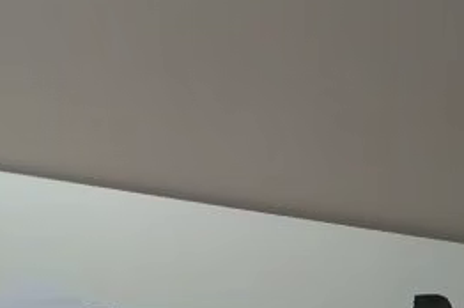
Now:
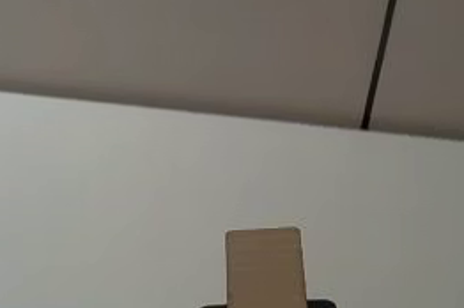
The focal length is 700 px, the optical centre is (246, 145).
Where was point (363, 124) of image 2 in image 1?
out of view
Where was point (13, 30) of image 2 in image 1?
[226, 159]
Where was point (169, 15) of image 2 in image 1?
[340, 149]
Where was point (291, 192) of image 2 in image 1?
[430, 283]
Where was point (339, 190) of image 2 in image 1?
out of view
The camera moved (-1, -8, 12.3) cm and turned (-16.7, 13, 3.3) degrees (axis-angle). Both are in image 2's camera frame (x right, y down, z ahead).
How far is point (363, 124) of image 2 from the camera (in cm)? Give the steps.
Match in image 1: out of view, so can't triangulate
Depth ~ 44.5 cm
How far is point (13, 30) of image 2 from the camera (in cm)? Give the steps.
Match in image 1: (226, 159)
Lens distortion: small
With the camera's turn undone = (226, 159) rotated by (16.7, -13, -3.3) degrees = (53, -48)
Parallax in y = -48 - 30 = -78 px
Pixels from centre = -48 - 145 = -193 px
Depth = (focal length * move down - pixels from centre * move ahead) / parallax = (700 * (-8) - (-193) * 12.3) / (-78) = (-5600 - (-2373.9)) / (-78) = -3226.1 / (-78) = 41.4 cm
